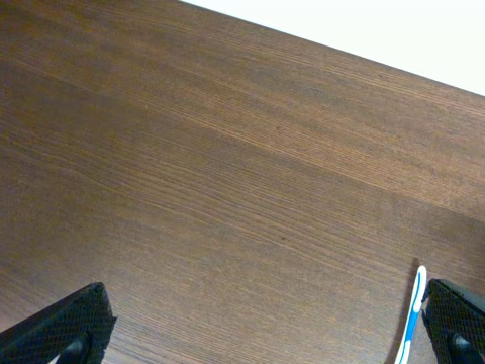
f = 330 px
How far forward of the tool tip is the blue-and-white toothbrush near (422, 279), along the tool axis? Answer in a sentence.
Projected onto the approach axis, the distance from the fingertips to the blue-and-white toothbrush near (422, 279) comes to 0.209 m.
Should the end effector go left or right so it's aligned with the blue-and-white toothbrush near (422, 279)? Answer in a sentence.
The blue-and-white toothbrush near (422, 279) is positioned to the gripper's right.
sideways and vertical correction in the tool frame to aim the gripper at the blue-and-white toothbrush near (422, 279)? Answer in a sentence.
The alignment correction needed for the blue-and-white toothbrush near (422, 279) in the gripper's own frame is 0.168 m to the right and 0.184 m down.
